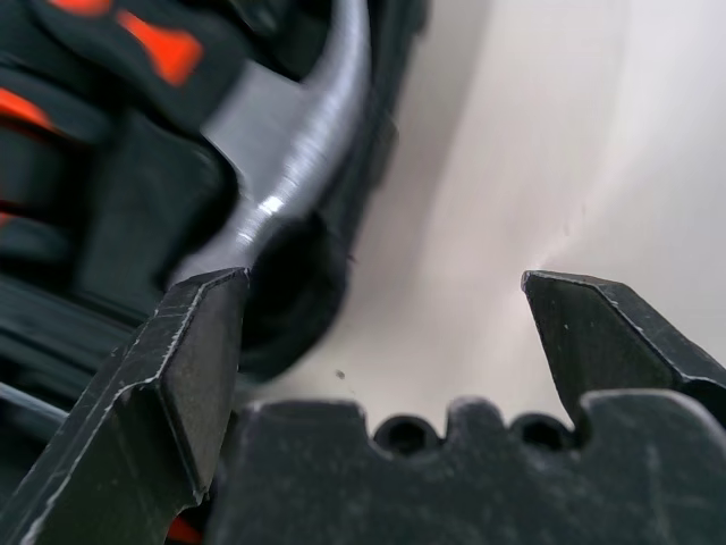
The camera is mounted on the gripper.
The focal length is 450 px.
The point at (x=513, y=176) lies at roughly 11.5 centimetres from the camera.
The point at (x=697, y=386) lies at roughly 5.9 centimetres from the camera.
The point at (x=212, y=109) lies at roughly 10.1 centimetres from the camera.
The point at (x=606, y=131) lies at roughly 11.3 centimetres from the camera.
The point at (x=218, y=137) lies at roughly 9.8 centimetres from the camera.
